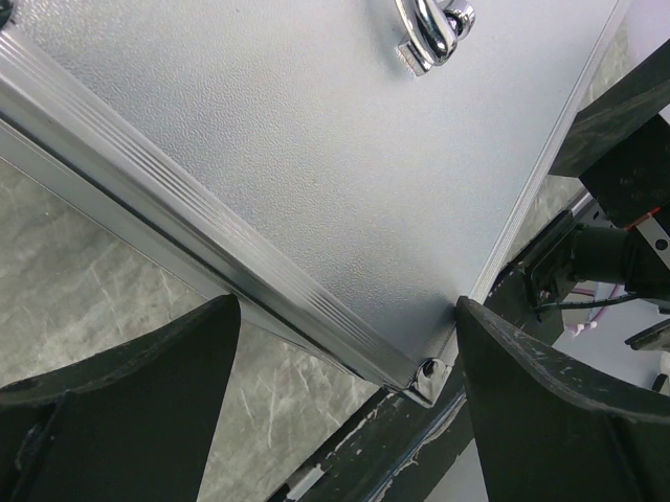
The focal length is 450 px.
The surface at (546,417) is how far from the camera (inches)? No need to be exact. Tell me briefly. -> Looks like 3 inches.
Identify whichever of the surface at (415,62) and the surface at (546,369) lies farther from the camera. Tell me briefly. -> The surface at (415,62), I'd say.
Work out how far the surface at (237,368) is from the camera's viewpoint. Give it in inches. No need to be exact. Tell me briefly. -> The surface at (237,368) sits about 11 inches away.
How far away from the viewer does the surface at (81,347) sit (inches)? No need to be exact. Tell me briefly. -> Its depth is about 9 inches.
